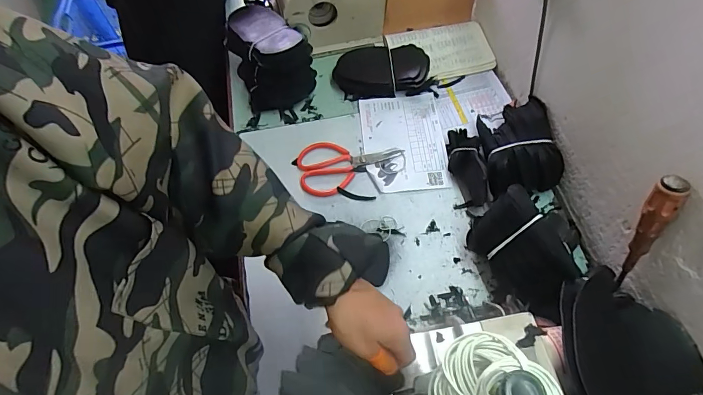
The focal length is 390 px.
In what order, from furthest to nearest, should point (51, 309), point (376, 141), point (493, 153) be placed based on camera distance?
point (376, 141) > point (493, 153) > point (51, 309)

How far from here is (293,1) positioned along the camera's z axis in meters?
0.733

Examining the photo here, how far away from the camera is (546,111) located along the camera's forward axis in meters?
0.650

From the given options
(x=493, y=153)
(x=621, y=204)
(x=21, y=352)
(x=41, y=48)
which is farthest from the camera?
(x=493, y=153)

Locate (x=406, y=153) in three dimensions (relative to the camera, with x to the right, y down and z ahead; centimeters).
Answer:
(9.8, -8.0, 70.3)

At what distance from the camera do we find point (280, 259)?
1.200 feet

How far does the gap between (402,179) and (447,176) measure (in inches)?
3.07

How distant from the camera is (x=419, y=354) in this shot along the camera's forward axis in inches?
16.83

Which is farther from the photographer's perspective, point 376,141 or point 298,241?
point 376,141

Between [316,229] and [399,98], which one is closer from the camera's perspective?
[316,229]

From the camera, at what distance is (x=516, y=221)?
0.542m

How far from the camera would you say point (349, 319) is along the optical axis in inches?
14.11

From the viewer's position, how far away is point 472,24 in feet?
2.726

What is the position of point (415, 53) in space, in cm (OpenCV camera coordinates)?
(12.6, -28.1, 76.7)

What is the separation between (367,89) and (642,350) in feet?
1.906

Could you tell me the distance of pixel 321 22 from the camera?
2.609 feet

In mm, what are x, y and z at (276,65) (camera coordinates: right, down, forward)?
(-133, -233, 693)

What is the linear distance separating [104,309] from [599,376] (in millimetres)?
533

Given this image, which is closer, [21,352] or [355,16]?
[21,352]

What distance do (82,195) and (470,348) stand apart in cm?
27.3

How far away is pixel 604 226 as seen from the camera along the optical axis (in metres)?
0.575

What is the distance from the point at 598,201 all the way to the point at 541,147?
0.115 metres

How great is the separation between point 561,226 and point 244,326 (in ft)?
1.510
